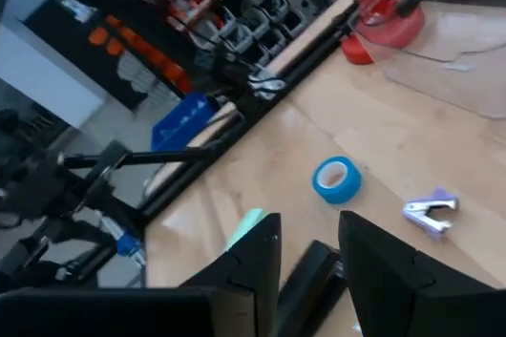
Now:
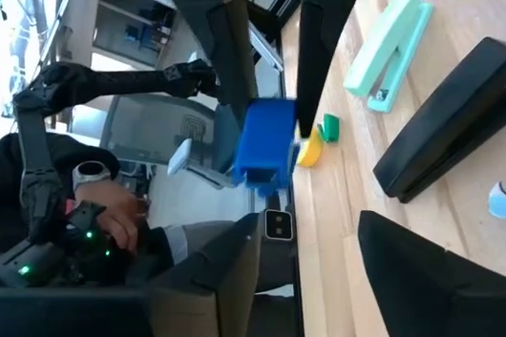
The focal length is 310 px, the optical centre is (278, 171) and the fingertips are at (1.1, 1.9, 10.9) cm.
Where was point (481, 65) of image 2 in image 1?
[313, 261]
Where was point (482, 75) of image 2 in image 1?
[315, 267]
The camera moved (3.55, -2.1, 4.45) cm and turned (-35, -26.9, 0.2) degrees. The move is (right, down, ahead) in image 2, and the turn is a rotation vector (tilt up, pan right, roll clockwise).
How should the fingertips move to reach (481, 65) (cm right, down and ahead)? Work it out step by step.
In image 1: (313, 261)
Lens distortion: small, but the point shifts too little to triangulate reliably
Depth by eye ≈ 21.3 cm
Right of the camera ≈ 14.2 cm
Down from the camera ≈ -7.4 cm
Offset = (right, down, depth) - fingertips = (14.2, -7.4, 21.3) - (1.1, 1.9, 10.9) = (13.1, -9.3, 10.4) cm
If I closed now, would that point be between the fingertips? no
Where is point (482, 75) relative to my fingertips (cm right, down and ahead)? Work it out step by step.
In image 1: (315, 267)
Lens distortion: small, but the point shifts too little to triangulate reliably
Depth by eye ≈ 21.2 cm
Right of the camera ≈ 14.2 cm
Down from the camera ≈ -6.6 cm
Offset = (right, down, depth) - fingertips = (14.2, -6.6, 21.2) - (1.1, 1.9, 10.9) = (13.1, -8.5, 10.3) cm
If I closed now, would that point be between the fingertips? no
